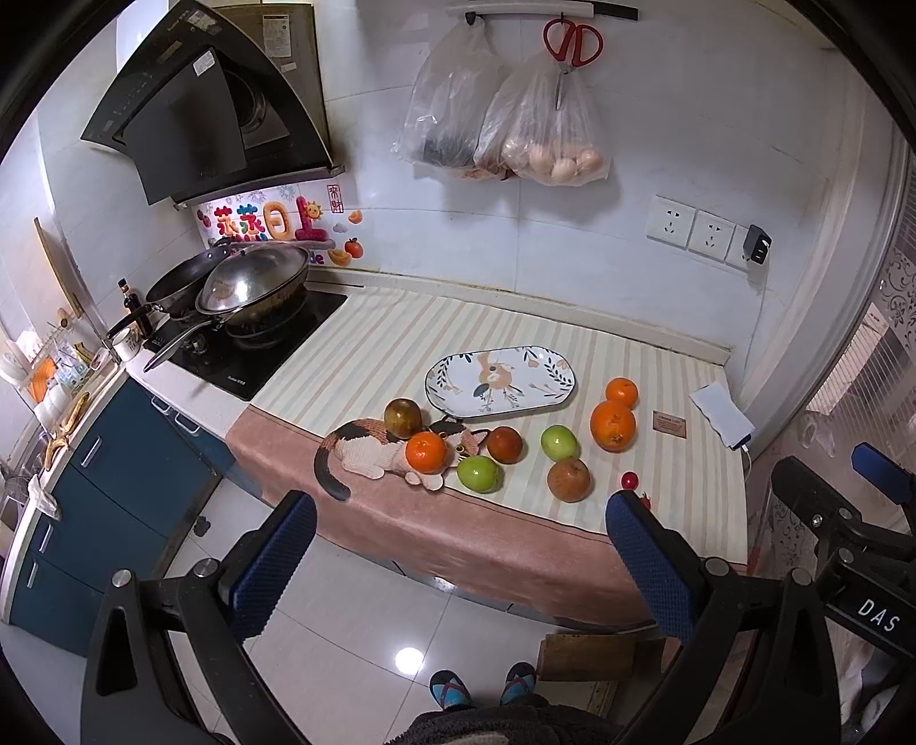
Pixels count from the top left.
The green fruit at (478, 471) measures 6 centimetres across.
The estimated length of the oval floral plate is 28 centimetres.
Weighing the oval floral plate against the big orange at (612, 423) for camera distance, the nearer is the big orange.
